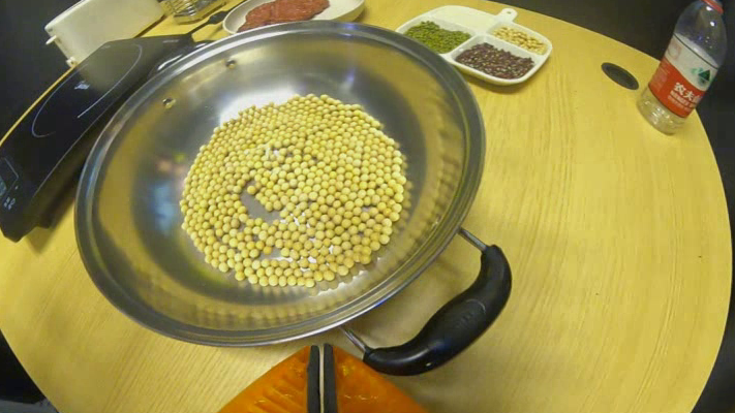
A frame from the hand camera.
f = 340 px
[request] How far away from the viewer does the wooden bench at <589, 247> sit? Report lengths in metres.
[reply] 0.199 m.
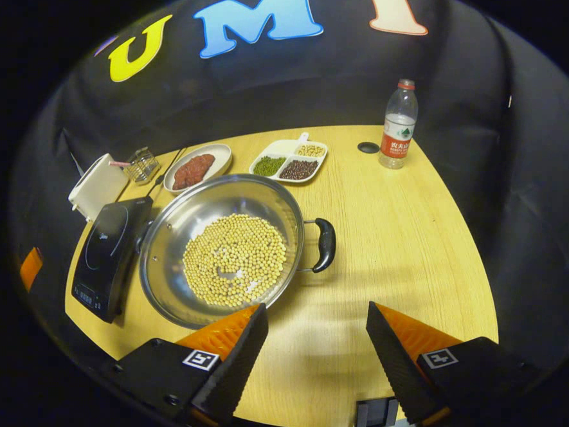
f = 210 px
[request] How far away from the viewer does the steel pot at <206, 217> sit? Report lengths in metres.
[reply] 0.368 m.
